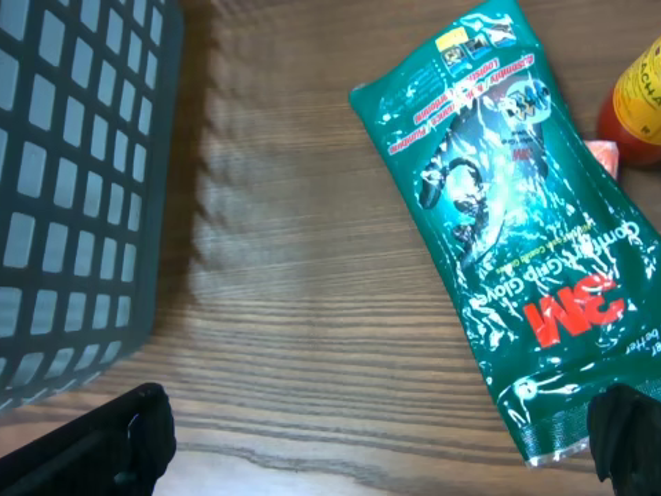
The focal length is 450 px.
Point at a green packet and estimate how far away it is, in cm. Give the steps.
Position in the image: (584, 312)
Edges: (455, 303), (623, 194)
Apparent span = √((623 - 455)² + (303 - 194)²) = 200 px
True span ≈ 12.6 cm
Distance from the camera = focal length · true span / apparent span = 450 · 12.6 / 200 = 28.4 cm
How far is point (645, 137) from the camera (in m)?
0.271
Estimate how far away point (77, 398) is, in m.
0.353
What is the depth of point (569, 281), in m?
0.277
